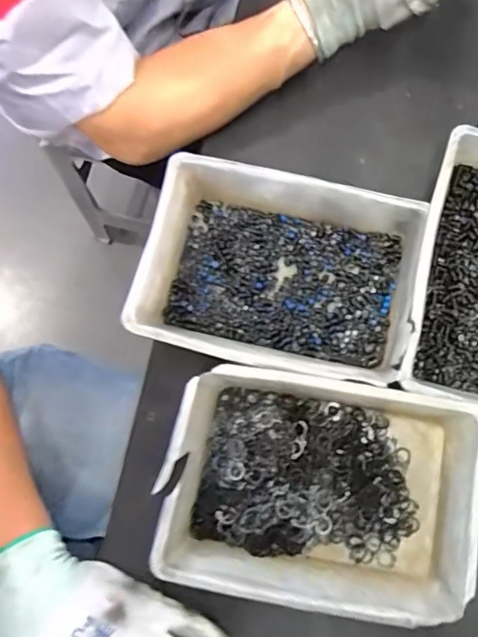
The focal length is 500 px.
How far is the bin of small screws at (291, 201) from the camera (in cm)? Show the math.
Edge pixels: (144, 246), (412, 302)
Physical span ≈ 21.2 cm
Span in pixels = sqrt((412 - 144)^2 + (302 - 246)^2) = 274 px
Distance = focal length * physical span / span in pixels = 500 * 21.2 / 274 = 38.7 cm
